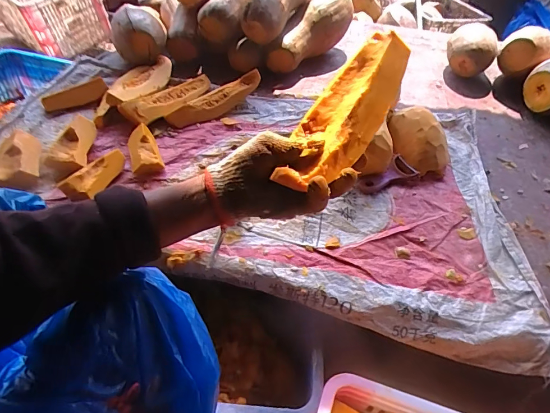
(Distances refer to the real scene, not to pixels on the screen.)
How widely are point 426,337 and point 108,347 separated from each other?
1.377 feet

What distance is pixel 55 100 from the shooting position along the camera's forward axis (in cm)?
82.0

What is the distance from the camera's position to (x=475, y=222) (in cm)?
67.2

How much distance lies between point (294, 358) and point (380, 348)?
5.95 inches

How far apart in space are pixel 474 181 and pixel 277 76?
1.714ft

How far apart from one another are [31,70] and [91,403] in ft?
3.61

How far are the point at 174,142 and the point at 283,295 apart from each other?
1.249ft

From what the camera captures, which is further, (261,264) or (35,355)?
(261,264)

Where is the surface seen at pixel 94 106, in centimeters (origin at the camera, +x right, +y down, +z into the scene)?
(-38.3, -21.1, 80.9)

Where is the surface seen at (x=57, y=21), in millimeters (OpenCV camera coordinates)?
(-819, -698, 1435)

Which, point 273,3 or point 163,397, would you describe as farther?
point 273,3

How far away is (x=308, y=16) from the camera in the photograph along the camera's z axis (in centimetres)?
100.1

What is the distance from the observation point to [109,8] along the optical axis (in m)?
1.72

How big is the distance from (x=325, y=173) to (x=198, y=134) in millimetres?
464

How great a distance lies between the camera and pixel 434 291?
1.883 ft

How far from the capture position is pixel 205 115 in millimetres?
808

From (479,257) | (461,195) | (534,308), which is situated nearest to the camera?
(534,308)

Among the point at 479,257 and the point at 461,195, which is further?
the point at 461,195

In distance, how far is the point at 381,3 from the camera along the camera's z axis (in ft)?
5.53

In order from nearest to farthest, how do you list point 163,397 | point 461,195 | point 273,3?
point 163,397 < point 461,195 < point 273,3

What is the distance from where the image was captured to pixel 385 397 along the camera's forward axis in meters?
0.51

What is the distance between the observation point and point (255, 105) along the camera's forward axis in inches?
33.98

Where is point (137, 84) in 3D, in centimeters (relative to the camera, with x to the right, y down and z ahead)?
(-28.9, -25.7, 80.2)
